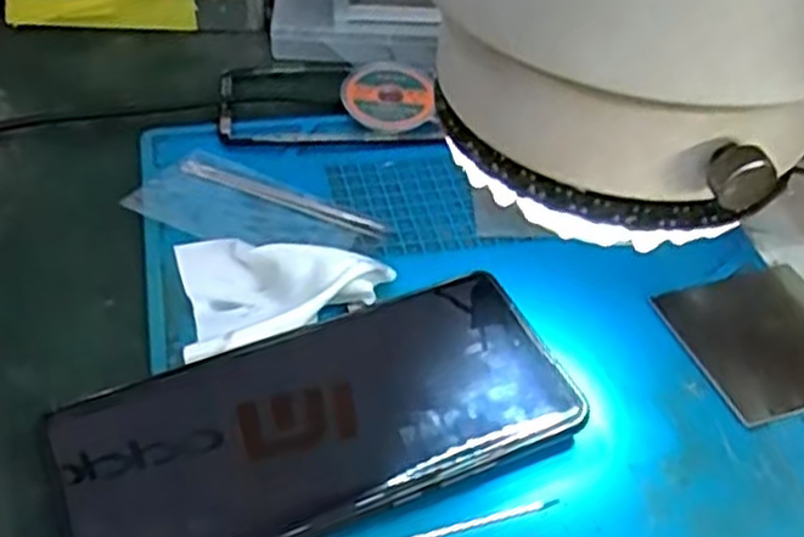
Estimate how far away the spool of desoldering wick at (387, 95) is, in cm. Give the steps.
Edge pixels: (340, 98), (434, 98)
Actual span ≈ 4.5 cm
Span in pixels = 434 - 340 = 94 px
Focal length ≈ 890 px
Distance = focal length · actual span / span in pixels = 890 · 4.5 / 94 = 42.6 cm
